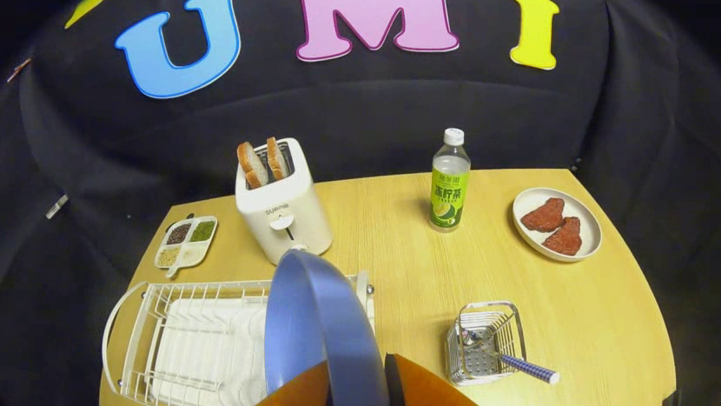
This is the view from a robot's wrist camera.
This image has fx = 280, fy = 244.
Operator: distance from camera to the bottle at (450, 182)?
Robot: About 0.427 metres.
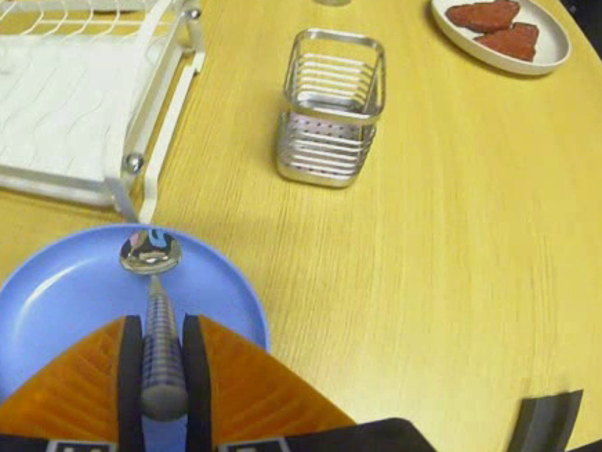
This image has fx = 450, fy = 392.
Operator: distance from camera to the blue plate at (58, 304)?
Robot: About 0.268 metres.
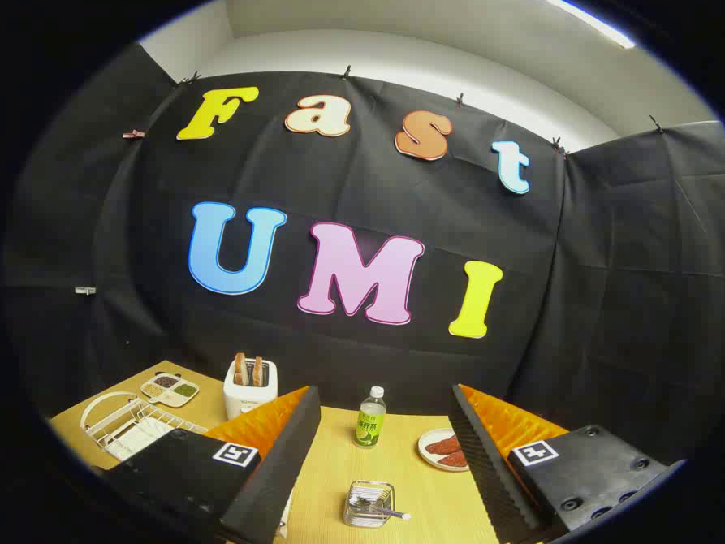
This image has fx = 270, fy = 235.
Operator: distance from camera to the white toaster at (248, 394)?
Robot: About 0.462 metres.
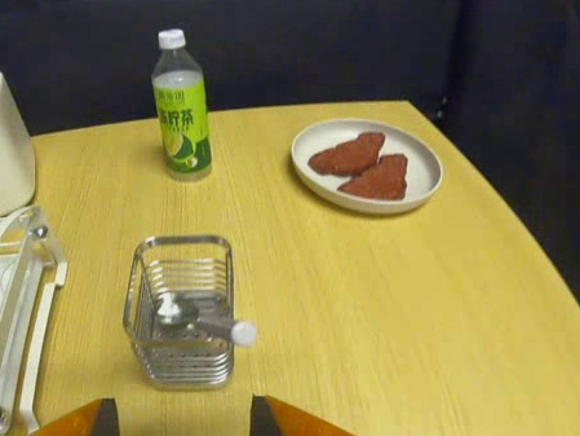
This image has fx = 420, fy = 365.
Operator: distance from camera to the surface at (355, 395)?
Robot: About 0.305 metres.
